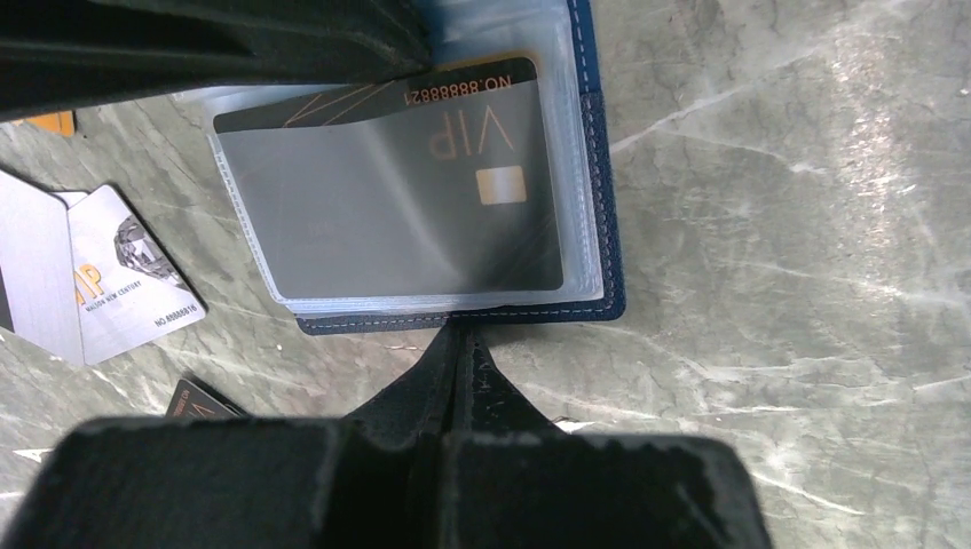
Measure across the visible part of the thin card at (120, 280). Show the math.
Physical size ≈ 5.9 cm
Edge pixels: (85, 197), (147, 341)
Apparent size = √((147 − 85)² + (341 − 197)²) = 157 px
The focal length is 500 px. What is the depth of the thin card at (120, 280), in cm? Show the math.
Distance = focal length × physical size ÷ apparent size = 500 × 5.9 ÷ 157 = 18.8 cm
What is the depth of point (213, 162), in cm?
14.8
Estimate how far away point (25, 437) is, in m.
0.267
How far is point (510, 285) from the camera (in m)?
0.131
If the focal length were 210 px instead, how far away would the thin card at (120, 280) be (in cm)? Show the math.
Distance = focal length × physical size ÷ apparent size = 210 × 5.9 ÷ 157 = 7.9 cm
